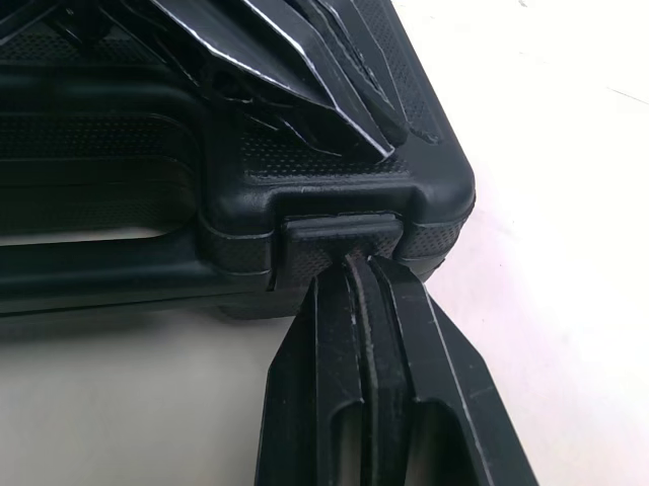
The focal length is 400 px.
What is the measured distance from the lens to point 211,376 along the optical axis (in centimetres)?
11.0

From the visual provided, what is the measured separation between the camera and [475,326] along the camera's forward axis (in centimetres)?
13.4

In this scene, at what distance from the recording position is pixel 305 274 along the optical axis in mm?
90

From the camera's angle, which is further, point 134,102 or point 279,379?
point 134,102

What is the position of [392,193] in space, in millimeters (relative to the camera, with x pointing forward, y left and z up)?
(85, -14, 11)

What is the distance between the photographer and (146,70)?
0.089m

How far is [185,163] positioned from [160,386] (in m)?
0.060

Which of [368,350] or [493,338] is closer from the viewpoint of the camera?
[368,350]

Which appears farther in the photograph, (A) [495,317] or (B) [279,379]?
(A) [495,317]

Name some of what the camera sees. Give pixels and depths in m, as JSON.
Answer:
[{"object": "small latch", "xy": [340, 231], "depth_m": 0.082}]

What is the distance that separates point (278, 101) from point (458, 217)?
1.85 inches

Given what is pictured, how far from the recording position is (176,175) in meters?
0.101

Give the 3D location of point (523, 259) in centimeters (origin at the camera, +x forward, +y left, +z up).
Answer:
(15.6, -7.9, -0.6)

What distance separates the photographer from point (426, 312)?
67 millimetres

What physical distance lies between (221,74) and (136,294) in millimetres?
49

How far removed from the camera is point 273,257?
0.085 m

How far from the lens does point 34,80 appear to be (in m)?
0.085

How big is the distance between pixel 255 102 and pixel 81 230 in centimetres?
6.6
